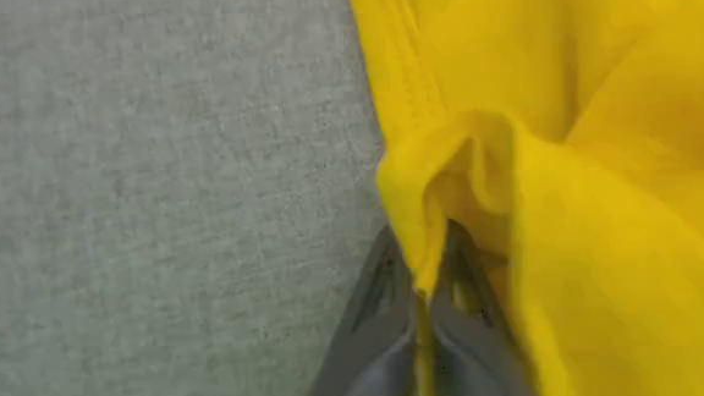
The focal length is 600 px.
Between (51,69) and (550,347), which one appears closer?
(550,347)

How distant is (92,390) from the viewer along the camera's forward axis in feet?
0.314

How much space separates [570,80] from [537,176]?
0.113 ft

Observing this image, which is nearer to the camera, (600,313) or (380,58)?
(600,313)

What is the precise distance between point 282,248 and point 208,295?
0.014 metres

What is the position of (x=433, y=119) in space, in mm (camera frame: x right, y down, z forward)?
(14, -14, 104)

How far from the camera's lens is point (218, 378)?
9.4 centimetres

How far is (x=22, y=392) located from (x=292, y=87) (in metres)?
0.067

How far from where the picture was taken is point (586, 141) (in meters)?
0.099

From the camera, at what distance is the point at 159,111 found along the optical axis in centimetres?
11.2

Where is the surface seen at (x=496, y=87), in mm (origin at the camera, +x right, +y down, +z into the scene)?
(27, -21, 109)

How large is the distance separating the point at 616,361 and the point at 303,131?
6.3cm

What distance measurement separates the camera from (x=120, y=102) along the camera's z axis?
114 mm

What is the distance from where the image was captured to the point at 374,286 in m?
0.088

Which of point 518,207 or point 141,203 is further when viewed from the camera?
point 141,203

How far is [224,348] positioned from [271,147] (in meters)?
0.035

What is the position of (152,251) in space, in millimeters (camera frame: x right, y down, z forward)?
(-33, 9, 103)

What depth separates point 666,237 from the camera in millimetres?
78

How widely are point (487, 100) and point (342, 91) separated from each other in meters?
0.027

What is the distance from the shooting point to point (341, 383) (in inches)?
2.79

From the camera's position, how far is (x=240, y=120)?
4.32 inches
